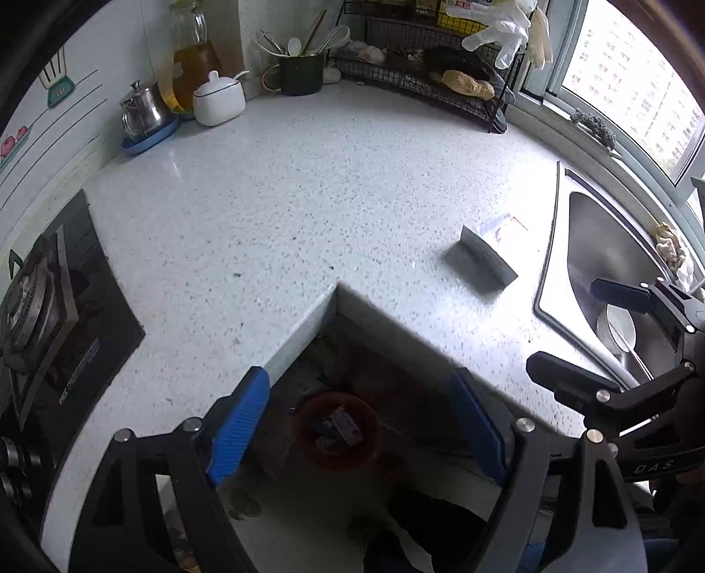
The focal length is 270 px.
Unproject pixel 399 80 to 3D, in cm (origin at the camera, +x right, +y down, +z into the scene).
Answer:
(8.2, -41.3, 39.5)

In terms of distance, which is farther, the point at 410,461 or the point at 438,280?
the point at 410,461

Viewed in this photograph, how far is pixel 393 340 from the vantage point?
211 mm

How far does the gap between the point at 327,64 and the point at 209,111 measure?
0.279 m

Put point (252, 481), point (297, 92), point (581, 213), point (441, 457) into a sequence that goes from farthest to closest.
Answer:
point (441, 457), point (252, 481), point (297, 92), point (581, 213)

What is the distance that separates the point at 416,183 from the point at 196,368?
0.897 ft

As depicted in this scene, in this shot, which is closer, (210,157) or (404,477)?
(210,157)

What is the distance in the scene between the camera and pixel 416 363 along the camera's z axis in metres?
0.213

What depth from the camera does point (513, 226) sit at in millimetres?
254

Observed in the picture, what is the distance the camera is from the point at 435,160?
11.81 inches

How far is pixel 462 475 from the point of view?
29.94 inches

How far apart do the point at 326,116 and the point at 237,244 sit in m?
0.271

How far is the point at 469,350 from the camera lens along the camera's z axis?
0.186 m

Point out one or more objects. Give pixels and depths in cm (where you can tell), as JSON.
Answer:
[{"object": "red bin", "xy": [336, 430], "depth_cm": 75.2}, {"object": "sink", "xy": [617, 273]}, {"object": "counter", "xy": [308, 198], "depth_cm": 25.0}, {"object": "packet", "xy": [487, 260], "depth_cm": 21.8}]

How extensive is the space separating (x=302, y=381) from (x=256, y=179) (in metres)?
0.525

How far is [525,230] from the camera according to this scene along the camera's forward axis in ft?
0.832

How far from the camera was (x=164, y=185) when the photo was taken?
26.0cm

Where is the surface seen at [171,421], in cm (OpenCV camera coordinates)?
(-13.3, 9.0, 14.5)
